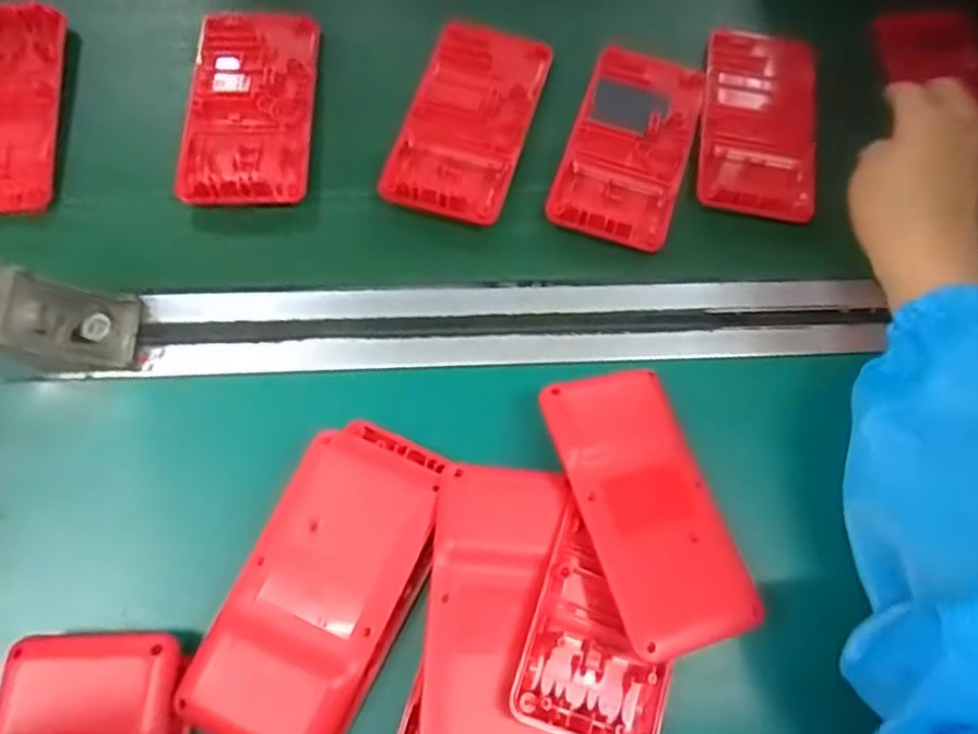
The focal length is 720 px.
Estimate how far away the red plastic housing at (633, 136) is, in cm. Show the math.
Opposite edges: (658, 58), (603, 240)
True size ≈ 10.0 cm
Apparent size = √((658 - 603)² + (240 - 58)²) = 190 px
Distance = focal length × true size / apparent size = 720 × 10.0 / 190 = 37.9 cm
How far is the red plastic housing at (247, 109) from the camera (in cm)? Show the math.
Opposite edges: (257, 12), (239, 206)
True size ≈ 10.1 cm
Apparent size = √((257 - 239)² + (206 - 12)²) = 195 px
Distance = focal length × true size / apparent size = 720 × 10.1 / 195 = 37.3 cm
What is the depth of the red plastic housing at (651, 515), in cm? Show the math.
Opposite edges: (601, 375), (707, 647)
True size ≈ 12.2 cm
Apparent size = √((707 - 601)² + (647 - 375)²) = 292 px
Distance = focal length × true size / apparent size = 720 × 12.2 / 292 = 30.1 cm
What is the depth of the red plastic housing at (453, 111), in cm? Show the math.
Opposite edges: (497, 30), (434, 215)
True size ≈ 10.3 cm
Apparent size = √((497 - 434)² + (215 - 30)²) = 195 px
Distance = focal length × true size / apparent size = 720 × 10.3 / 195 = 38.0 cm
